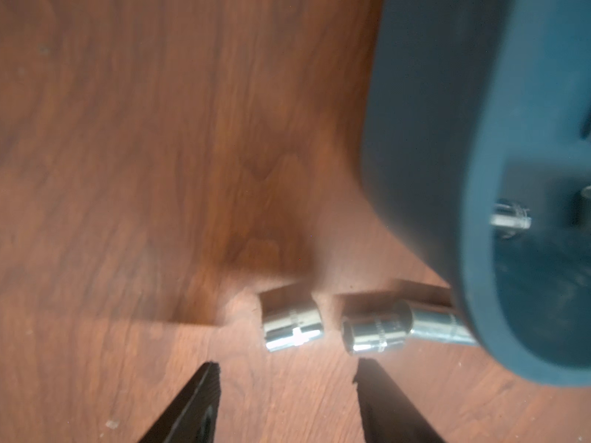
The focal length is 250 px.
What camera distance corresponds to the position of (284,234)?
10.7 cm

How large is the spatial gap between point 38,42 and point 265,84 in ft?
0.224

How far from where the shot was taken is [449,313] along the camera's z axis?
123 mm

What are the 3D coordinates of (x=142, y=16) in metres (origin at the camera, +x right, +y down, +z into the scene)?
(-0.047, -0.059, 0.077)

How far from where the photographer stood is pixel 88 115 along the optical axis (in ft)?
0.267

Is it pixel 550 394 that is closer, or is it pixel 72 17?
pixel 72 17

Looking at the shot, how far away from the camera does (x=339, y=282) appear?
0.392ft

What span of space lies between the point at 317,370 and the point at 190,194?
108 mm

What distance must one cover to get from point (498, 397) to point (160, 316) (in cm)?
22.3

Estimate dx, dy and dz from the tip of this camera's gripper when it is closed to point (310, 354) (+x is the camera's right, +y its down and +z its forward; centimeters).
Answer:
(0.9, 1.4, 3.5)

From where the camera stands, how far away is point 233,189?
0.097 meters

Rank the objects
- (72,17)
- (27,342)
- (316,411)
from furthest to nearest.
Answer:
1. (316,411)
2. (27,342)
3. (72,17)

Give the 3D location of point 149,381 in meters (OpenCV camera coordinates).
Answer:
(-0.069, 0.072, 0.116)

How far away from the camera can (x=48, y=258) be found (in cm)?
9.2

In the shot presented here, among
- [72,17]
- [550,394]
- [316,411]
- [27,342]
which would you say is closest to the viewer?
[72,17]

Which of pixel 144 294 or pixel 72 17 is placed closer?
pixel 72 17

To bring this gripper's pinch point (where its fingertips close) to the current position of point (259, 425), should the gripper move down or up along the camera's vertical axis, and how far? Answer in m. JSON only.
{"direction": "down", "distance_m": 0.057}

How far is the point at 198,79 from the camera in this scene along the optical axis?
0.084m

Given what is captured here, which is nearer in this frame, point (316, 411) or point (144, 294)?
point (144, 294)

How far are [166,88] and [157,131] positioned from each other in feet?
0.045

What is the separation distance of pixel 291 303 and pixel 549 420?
0.239 m

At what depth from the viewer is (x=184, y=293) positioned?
4.18 inches

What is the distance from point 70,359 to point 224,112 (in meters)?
0.118

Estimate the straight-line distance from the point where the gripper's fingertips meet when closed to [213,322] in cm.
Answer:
4.2

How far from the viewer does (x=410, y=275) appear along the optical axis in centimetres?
12.6

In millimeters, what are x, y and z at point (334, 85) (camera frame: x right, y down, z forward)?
(14, -47, 93)

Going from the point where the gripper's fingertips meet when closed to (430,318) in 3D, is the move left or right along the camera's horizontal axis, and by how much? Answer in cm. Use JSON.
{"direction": "right", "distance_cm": 6.5}
